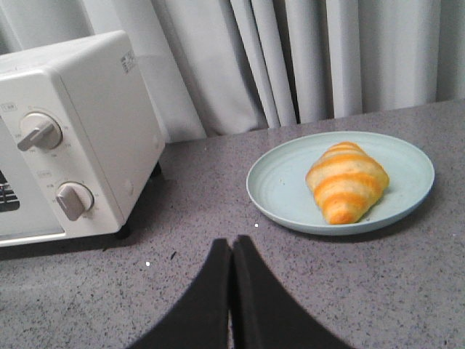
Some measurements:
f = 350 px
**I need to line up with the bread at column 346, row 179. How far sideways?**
Roughly 114 mm to the right for the bread at column 346, row 179.

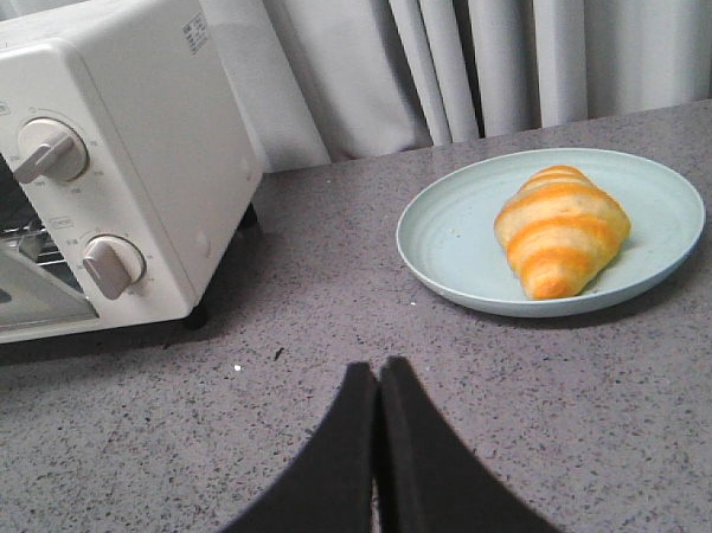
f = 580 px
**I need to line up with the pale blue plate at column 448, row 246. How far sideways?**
Roughly 53 mm to the right for the pale blue plate at column 448, row 246.

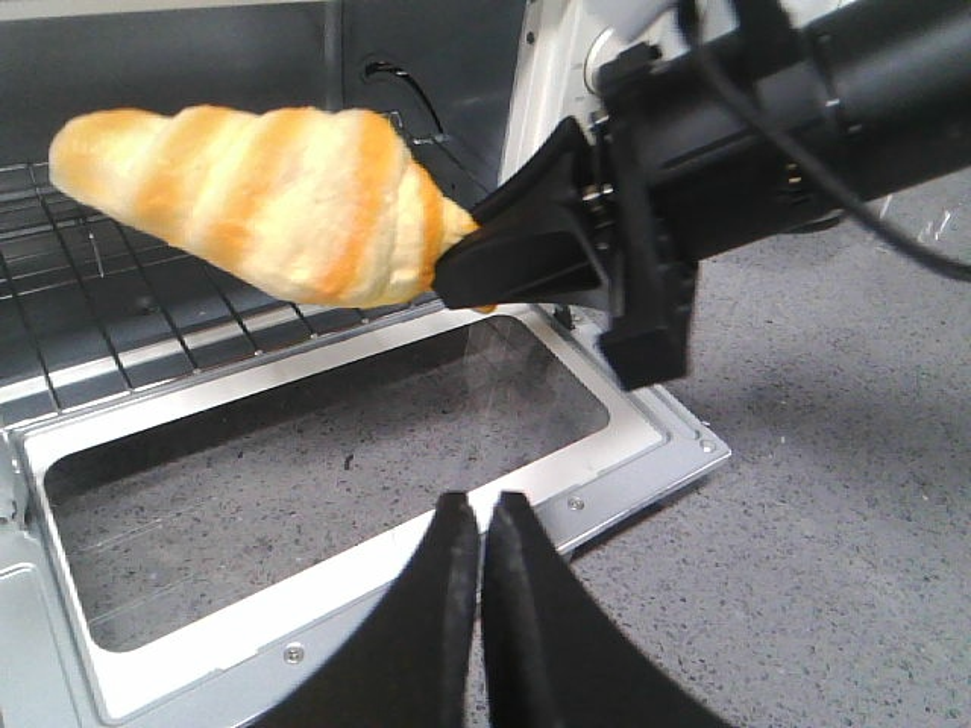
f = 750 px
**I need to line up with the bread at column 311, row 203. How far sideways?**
Roughly 50 mm to the left for the bread at column 311, row 203.

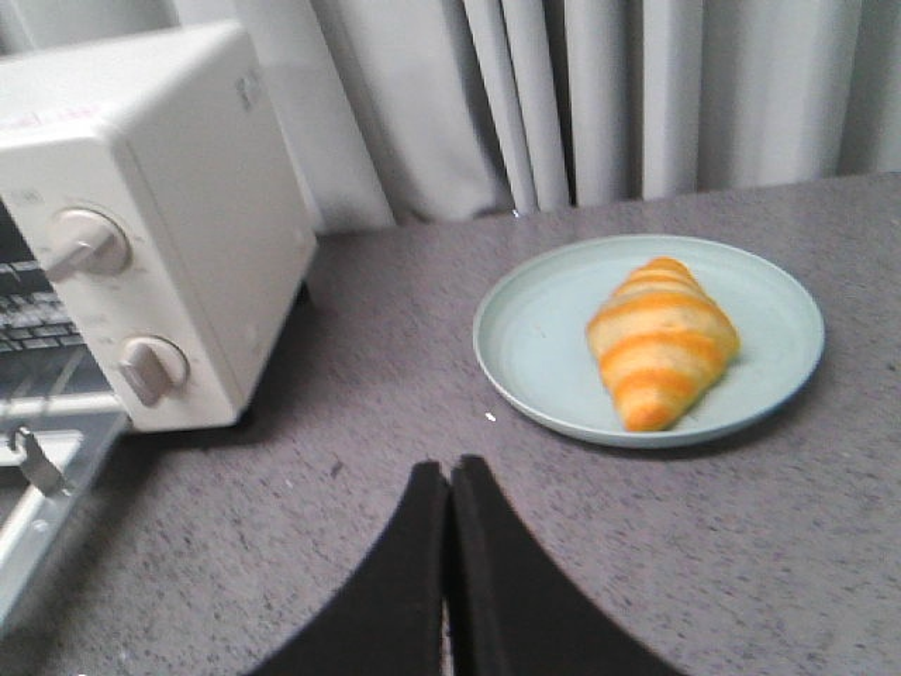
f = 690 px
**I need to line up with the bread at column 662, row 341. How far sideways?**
Roughly 116 mm to the right for the bread at column 662, row 341.

